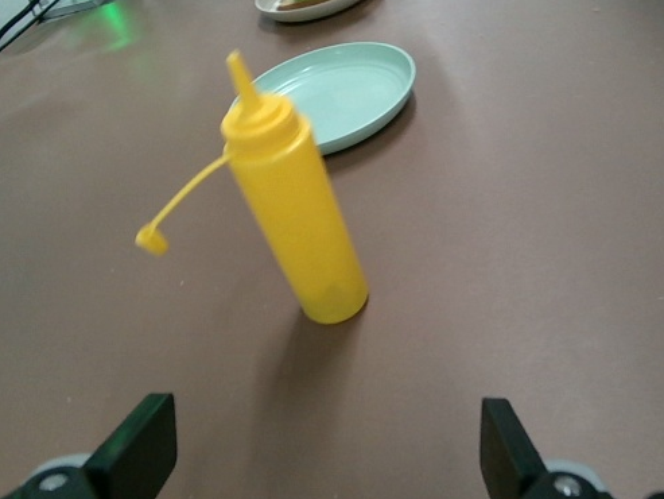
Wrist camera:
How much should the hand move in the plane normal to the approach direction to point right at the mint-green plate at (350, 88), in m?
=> Left: 0.002 m / up: 0.151 m.
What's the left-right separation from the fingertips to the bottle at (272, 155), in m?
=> Left: 0.033 m.
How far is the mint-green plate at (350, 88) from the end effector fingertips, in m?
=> About 0.437 m.
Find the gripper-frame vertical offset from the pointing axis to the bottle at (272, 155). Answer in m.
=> Up: 0.079 m.
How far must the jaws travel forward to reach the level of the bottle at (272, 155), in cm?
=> About 9.4 cm.
